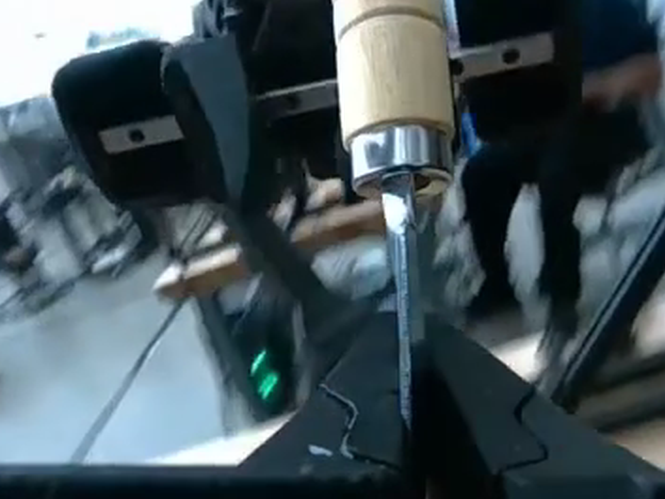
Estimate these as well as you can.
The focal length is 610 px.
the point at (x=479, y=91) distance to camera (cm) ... 21.7
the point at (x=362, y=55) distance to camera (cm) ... 9.6
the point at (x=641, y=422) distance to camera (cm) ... 49.4
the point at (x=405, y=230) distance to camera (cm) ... 9.2
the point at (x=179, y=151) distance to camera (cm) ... 23.6
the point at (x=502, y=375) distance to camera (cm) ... 7.8
